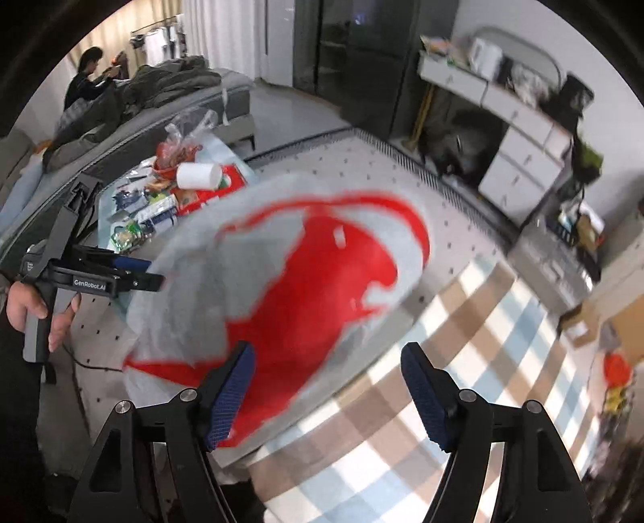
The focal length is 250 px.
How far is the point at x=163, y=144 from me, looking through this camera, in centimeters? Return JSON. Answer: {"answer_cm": 57.8}
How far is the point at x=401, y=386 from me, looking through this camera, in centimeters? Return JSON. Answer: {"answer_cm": 32.1}
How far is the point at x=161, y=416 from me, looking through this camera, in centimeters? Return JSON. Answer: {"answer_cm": 6.2}
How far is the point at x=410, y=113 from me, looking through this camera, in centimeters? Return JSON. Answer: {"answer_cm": 118.8}
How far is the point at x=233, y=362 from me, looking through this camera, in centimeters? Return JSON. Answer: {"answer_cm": 9.4}
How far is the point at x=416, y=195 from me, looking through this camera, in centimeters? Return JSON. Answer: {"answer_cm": 112.2}
